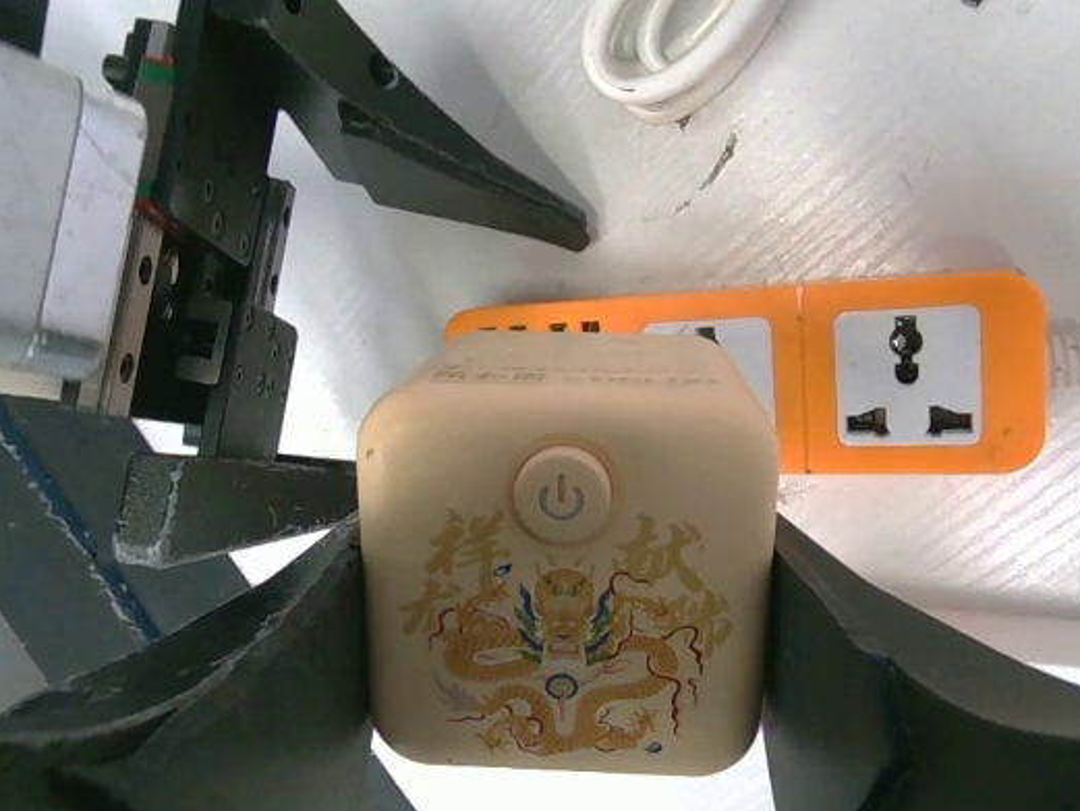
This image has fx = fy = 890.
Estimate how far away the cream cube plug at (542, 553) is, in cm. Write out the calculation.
Actual size ≈ 5.1 cm
Opposite edges: (361, 553), (770, 553)
Apparent size = 770 - 361 = 409 px
Depth = focal length * actual size / apparent size = 890 * 5.1 / 409 = 11.1 cm
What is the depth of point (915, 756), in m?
0.07
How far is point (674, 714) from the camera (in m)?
0.12
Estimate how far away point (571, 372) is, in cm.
11.7
